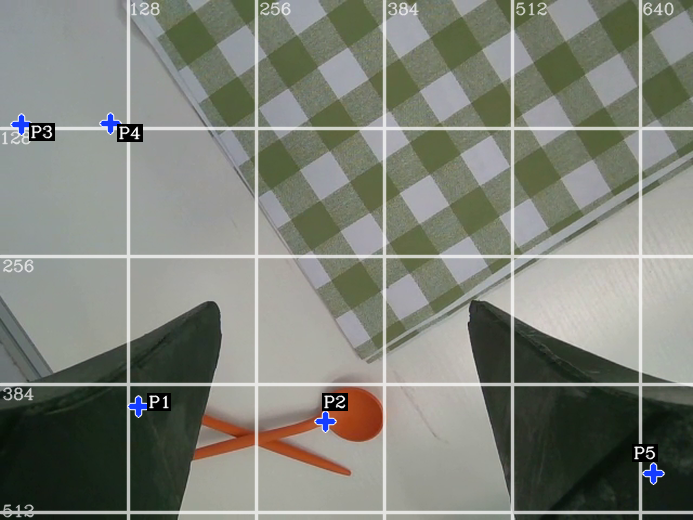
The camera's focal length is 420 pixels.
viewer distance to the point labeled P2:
30cm
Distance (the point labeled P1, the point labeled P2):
23cm
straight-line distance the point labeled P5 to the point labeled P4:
34cm
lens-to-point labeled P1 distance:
9cm
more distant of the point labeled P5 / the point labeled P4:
the point labeled P4
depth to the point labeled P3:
30cm
